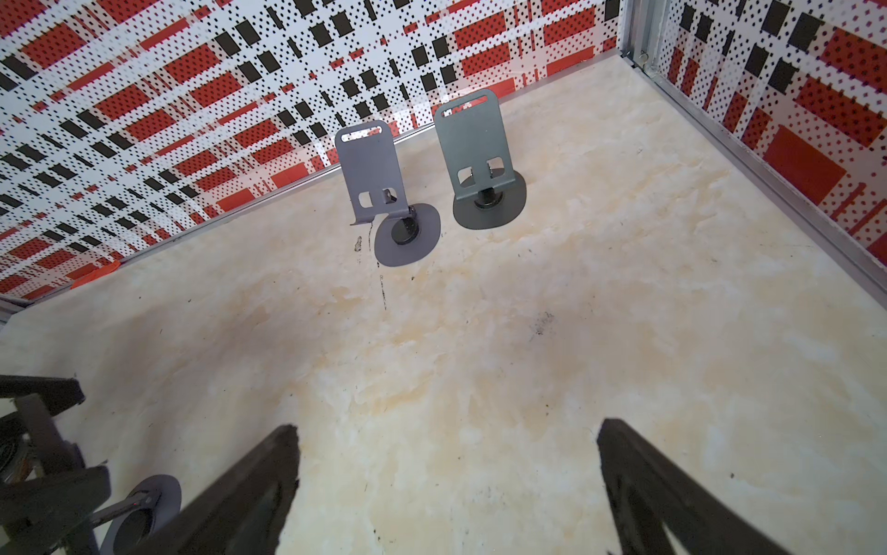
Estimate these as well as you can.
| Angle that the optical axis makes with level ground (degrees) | 53° |
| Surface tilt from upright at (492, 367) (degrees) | 90° |
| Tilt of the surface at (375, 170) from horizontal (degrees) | 57° |
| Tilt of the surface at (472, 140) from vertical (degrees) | 31° |
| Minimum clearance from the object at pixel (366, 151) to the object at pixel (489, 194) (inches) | 0.7 inches |
